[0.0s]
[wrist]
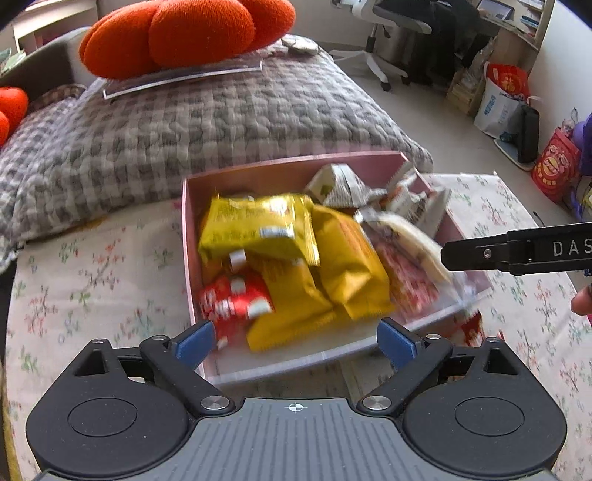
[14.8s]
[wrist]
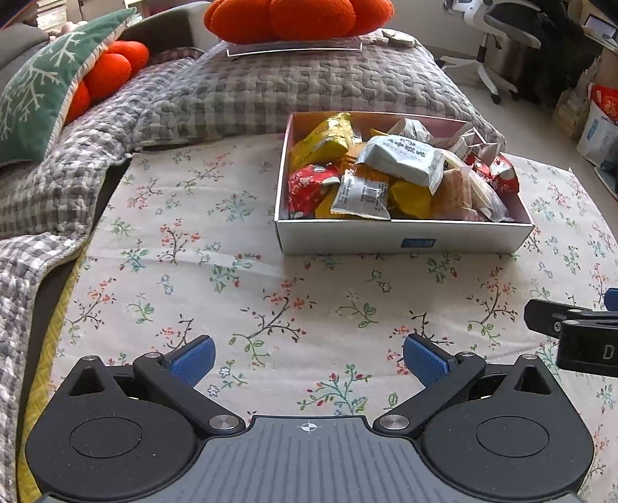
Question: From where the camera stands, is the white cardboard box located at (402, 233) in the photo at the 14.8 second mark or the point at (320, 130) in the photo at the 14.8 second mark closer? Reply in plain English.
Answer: Between the white cardboard box located at (402, 233) in the photo at the 14.8 second mark and the point at (320, 130) in the photo at the 14.8 second mark, the one more in the foreground is the white cardboard box located at (402, 233) in the photo at the 14.8 second mark.

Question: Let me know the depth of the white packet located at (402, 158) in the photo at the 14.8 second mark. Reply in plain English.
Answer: The distance from the camera to the white packet located at (402, 158) in the photo at the 14.8 second mark is 242 mm.

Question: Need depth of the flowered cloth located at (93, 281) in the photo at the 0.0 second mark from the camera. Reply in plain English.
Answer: The range from the camera to the flowered cloth located at (93, 281) in the photo at the 0.0 second mark is 223 mm.

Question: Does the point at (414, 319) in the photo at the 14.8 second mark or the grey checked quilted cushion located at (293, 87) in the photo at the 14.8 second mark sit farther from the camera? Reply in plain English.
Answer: Between the grey checked quilted cushion located at (293, 87) in the photo at the 14.8 second mark and the point at (414, 319) in the photo at the 14.8 second mark, the one that lies farther from the camera is the grey checked quilted cushion located at (293, 87) in the photo at the 14.8 second mark.

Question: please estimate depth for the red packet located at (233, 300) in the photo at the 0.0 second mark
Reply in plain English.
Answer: The depth of the red packet located at (233, 300) in the photo at the 0.0 second mark is 185 mm.

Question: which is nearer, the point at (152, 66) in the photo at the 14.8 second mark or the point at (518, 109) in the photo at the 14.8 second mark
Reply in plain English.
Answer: Of the two, the point at (152, 66) in the photo at the 14.8 second mark and the point at (518, 109) in the photo at the 14.8 second mark, the one nearest the camera is the point at (152, 66) in the photo at the 14.8 second mark.

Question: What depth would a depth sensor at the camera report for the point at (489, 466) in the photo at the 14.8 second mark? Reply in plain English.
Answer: The estimated depth of the point at (489, 466) in the photo at the 14.8 second mark from the camera is 37 mm.

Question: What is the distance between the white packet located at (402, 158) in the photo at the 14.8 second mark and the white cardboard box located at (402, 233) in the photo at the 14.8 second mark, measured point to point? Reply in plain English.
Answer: Straight-line distance, the white packet located at (402, 158) in the photo at the 14.8 second mark to the white cardboard box located at (402, 233) in the photo at the 14.8 second mark: 69 mm.

